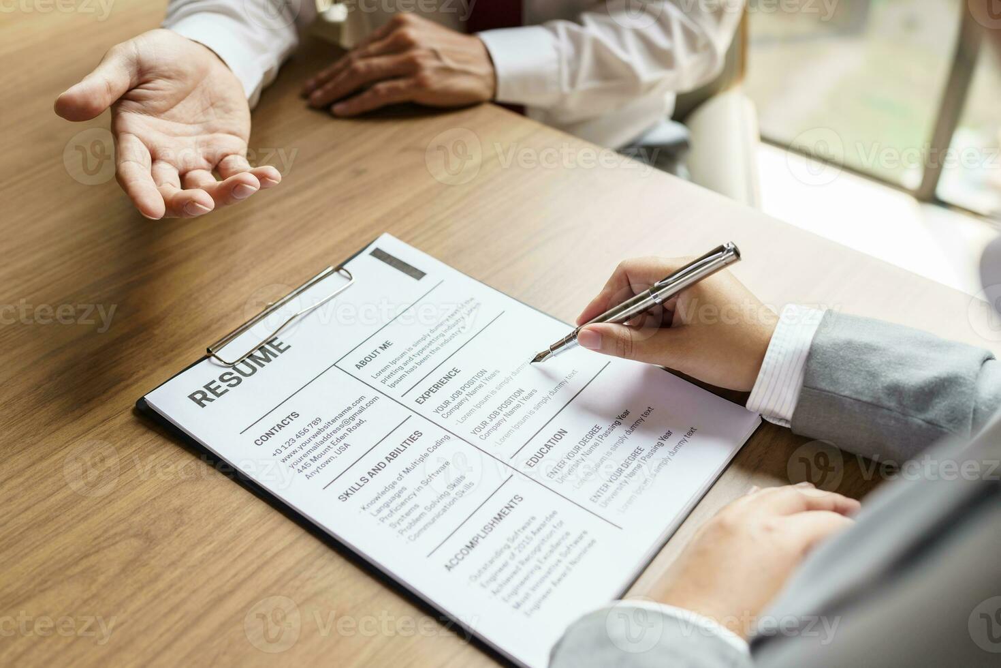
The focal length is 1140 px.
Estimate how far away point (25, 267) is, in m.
0.680
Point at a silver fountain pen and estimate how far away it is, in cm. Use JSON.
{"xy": [654, 296], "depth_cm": 58.6}
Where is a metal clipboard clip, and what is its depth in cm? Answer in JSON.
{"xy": [274, 309], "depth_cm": 63.6}
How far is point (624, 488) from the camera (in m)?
0.543
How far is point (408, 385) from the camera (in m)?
0.593
